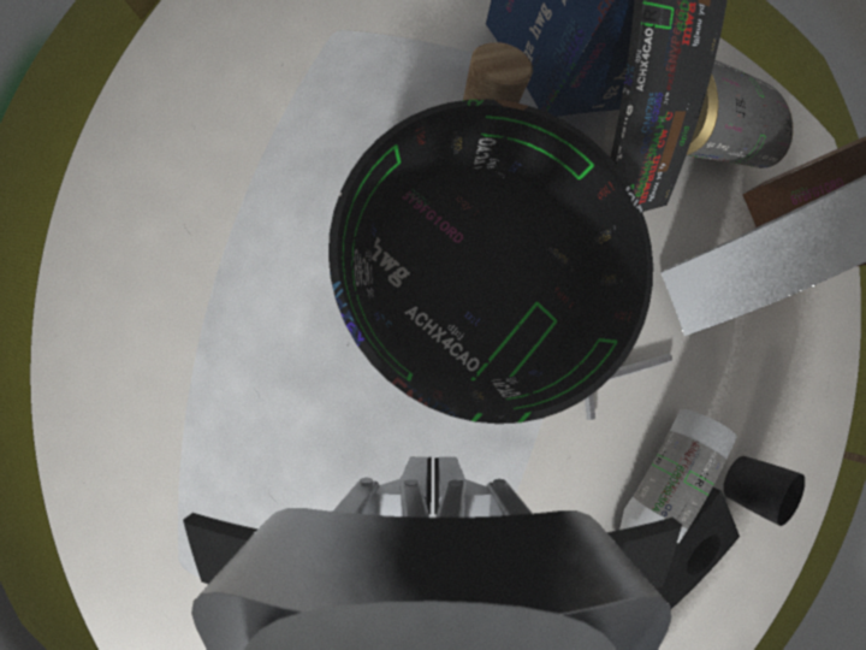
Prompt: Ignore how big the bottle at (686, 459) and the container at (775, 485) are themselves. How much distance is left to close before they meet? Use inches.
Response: about 2.1 inches

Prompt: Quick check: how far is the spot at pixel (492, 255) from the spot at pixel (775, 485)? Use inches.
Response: about 9.8 inches

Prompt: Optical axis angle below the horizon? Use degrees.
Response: about 87 degrees

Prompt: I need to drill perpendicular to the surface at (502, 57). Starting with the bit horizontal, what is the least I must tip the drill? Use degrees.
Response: about 90 degrees

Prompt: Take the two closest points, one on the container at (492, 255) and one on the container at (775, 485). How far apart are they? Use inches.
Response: about 7.0 inches

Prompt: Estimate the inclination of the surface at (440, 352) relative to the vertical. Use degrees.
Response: about 90 degrees

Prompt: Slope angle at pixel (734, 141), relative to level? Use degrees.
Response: about 67 degrees

